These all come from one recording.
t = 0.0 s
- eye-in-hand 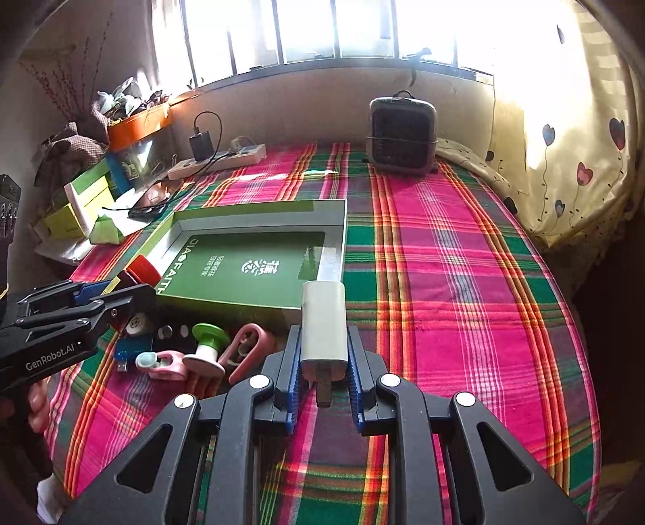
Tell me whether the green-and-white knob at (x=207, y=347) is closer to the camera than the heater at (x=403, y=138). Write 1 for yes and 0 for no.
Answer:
1
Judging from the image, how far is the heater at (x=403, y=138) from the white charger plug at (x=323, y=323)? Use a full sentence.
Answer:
A string stretched from the heater at (x=403, y=138) to the white charger plug at (x=323, y=323) would measure 36.2cm.
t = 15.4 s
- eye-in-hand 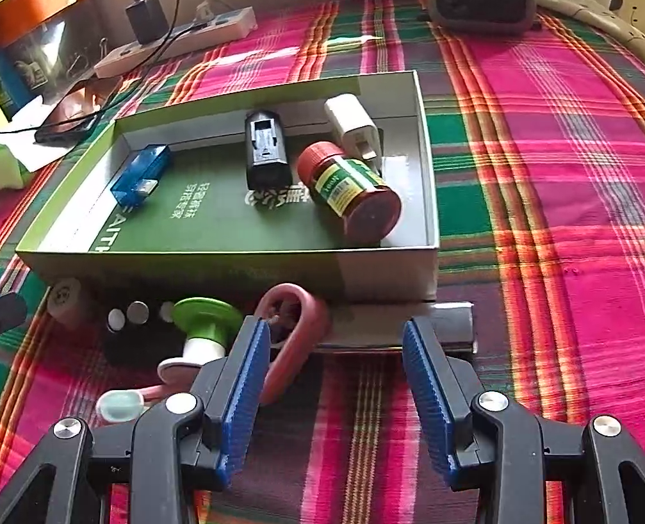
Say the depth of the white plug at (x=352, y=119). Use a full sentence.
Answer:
The z-distance from the camera to the white plug at (x=352, y=119) is 20.1cm.
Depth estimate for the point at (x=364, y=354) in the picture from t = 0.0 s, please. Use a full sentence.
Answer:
The point at (x=364, y=354) in the picture from t = 0.0 s appears at a camera distance of 9.4cm.
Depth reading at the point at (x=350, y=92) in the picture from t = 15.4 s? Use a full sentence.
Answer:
Judging by eye, the point at (x=350, y=92) in the picture from t = 15.4 s is 24.2cm from the camera.
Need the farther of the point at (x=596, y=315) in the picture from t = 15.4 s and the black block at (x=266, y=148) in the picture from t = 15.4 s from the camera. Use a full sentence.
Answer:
Ranking the point at (x=596, y=315) in the picture from t = 15.4 s and the black block at (x=266, y=148) in the picture from t = 15.4 s by depth, the farther comes out as the black block at (x=266, y=148) in the picture from t = 15.4 s.
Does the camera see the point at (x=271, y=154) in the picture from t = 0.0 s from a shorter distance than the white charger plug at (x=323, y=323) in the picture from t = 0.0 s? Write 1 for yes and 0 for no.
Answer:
0
